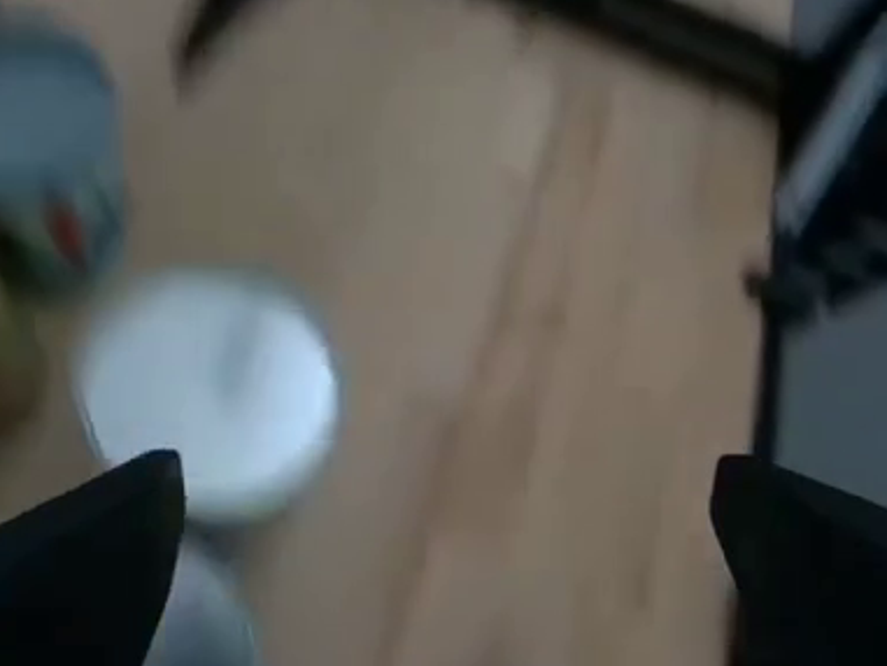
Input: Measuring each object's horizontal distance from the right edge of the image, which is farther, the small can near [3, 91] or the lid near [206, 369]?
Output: the small can
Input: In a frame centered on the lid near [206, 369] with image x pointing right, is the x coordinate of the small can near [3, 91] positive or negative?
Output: negative
